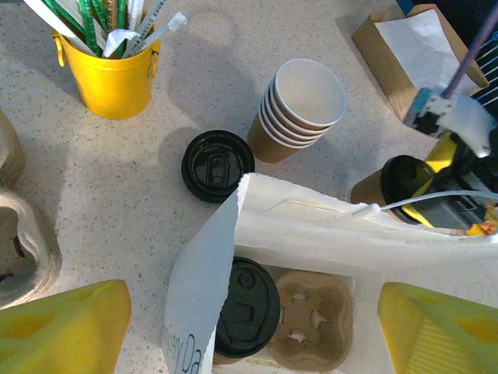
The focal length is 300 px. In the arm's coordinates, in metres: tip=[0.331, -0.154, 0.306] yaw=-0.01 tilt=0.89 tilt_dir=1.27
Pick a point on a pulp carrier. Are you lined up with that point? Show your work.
Pulp carrier: at (311, 320)
Spot straight below the gripper: (215, 299)
Error right in the picture ≈ 0.175 m
Error up in the picture ≈ -0.020 m
Picture right, in the arm's axes = (cos(yaw), sin(yaw)) = (cos(-0.01), sin(-0.01)) = (1.000, -0.010)
Picture up, in the arm's axes = (-sin(yaw), cos(yaw)) = (0.010, 1.000)
Move = error right * picture right + error up * picture up = 0.175 * (1.000, -0.010) + (-0.020) * (0.010, 1.000) = (0.175, -0.022) m
Goal = tip + move = (0.331, -0.154) + (0.175, -0.022) = (0.506, -0.176) m
Distance to move = sqrt(0.175^2 + (-0.022)^2) = 0.176 m
Lined up (within 0.02 m)? 0.176 >= 0.02, so no
